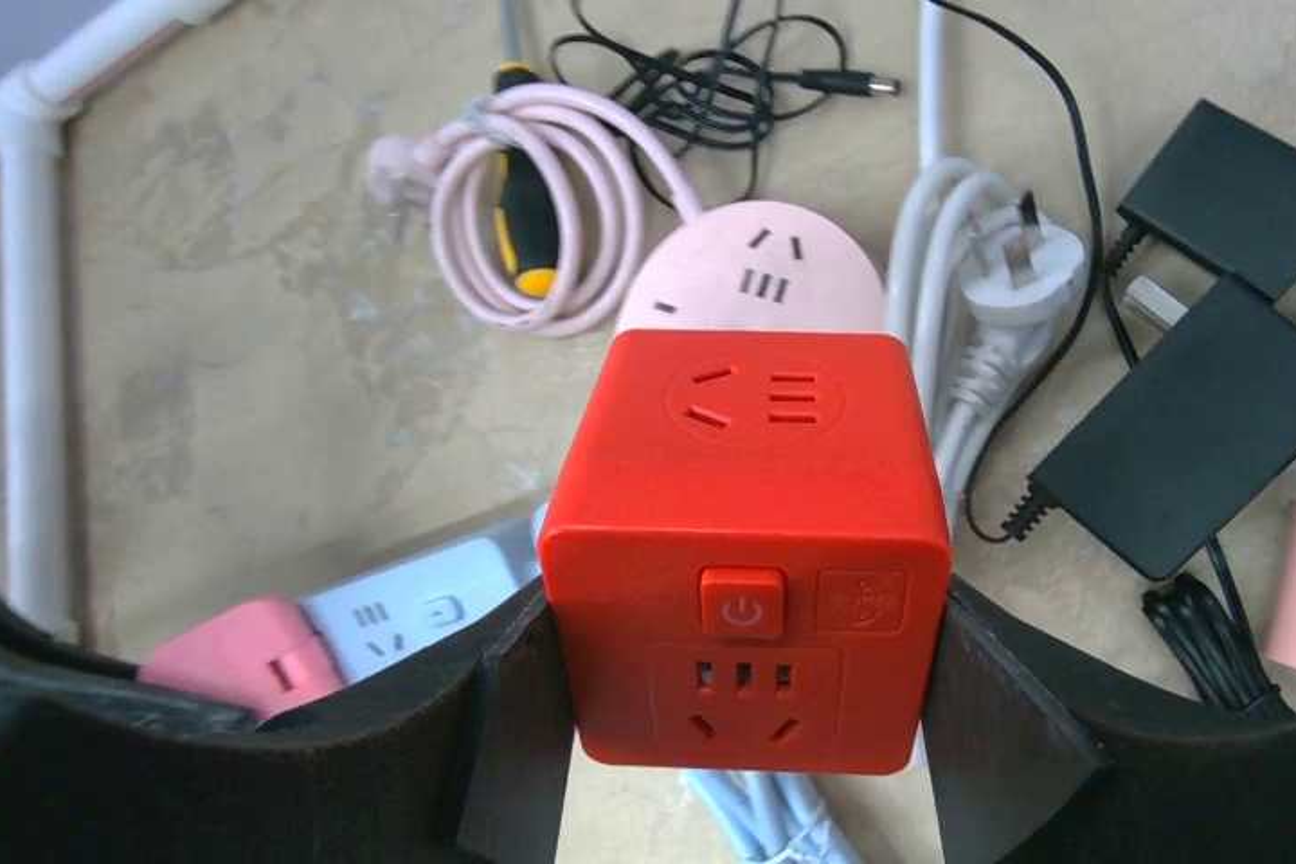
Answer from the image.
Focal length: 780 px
[request] Seen from the camera, is the motion left or right when the hand shifts sideways from where the pink adapter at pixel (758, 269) is to where the pink plug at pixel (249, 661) is?
[reply] left
[request] If the pink plug slid steadily rightward across the picture while the pink adapter stayed put, would their side-to-side gap shrink at first?
[reply] yes
[request] If a robot cleared objects in order of distance from the camera, nearest first, would the red cube socket be cleared before the pink adapter?
[reply] yes
[request] Suppose you list the objects from nearest to farthest relative to the camera. Is the red cube socket listed earlier than the pink plug?
[reply] yes
